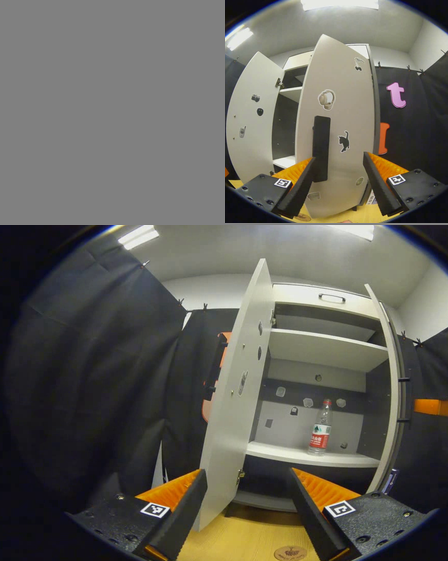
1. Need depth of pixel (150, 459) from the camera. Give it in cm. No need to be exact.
85cm.
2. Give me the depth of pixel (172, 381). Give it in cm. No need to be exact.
106cm.
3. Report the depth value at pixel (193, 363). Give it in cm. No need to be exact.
110cm.
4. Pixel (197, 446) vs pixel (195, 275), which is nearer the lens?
Pixel (197, 446).
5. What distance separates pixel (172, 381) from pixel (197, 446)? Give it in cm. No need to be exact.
52cm.
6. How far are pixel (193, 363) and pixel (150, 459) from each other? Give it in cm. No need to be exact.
76cm.
